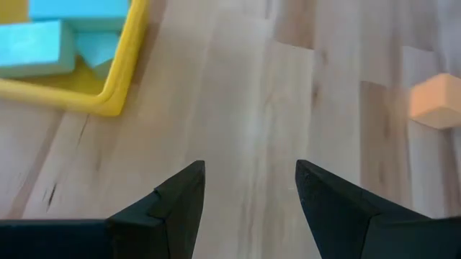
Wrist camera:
On which side of the gripper's jaws does the yellow bin at pixel [101, 100] appear in the photo, left or right?
left
State whether the fingertips appear to the right or left of the teal block at pixel [37, 45] in the image.
right
Looking at the photo, should the gripper move up or down to decrease its distance from the yellow bin at pixel [101, 100]?
up
